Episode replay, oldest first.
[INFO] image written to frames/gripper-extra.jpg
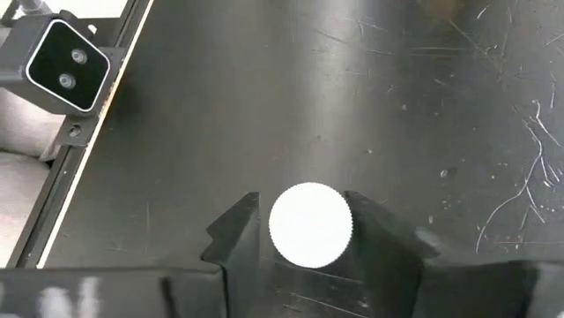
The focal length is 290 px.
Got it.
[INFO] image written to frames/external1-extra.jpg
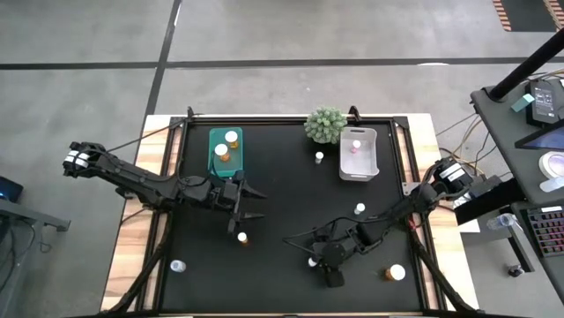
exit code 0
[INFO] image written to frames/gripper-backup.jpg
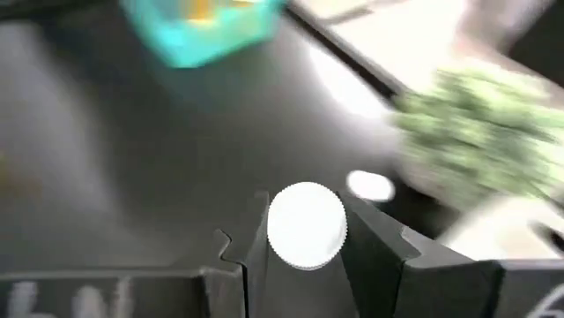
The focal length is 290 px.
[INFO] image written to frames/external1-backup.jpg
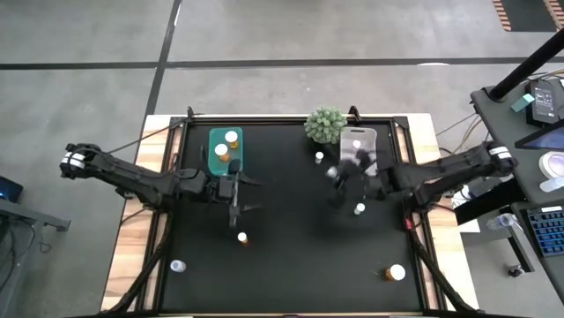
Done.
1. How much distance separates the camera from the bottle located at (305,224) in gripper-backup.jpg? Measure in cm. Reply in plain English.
The depth is 8.9 cm.
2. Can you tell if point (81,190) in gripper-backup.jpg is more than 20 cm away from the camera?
Yes.
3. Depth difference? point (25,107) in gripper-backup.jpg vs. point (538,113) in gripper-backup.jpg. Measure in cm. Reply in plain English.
11.8 cm farther.
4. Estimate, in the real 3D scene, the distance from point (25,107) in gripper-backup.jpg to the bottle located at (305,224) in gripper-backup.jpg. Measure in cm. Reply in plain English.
Looks like 42.0 cm.
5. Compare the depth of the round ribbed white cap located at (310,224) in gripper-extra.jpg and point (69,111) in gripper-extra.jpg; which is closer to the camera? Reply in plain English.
The round ribbed white cap located at (310,224) in gripper-extra.jpg, it seems.
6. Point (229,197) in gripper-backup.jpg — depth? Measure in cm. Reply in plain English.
It's about 31.2 cm away.
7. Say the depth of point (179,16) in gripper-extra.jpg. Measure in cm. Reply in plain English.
I'd estimate 21.7 cm.
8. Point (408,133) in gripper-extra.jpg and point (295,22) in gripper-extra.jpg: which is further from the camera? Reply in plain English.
Point (295,22) in gripper-extra.jpg is farther.
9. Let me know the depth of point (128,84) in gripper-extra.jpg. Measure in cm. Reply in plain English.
The camera is 20.0 cm from point (128,84) in gripper-extra.jpg.
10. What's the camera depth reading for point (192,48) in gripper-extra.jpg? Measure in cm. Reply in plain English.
20.3 cm, roughly.
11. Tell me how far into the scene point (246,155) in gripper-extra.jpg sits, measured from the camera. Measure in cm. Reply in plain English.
16.7 cm from the camera.
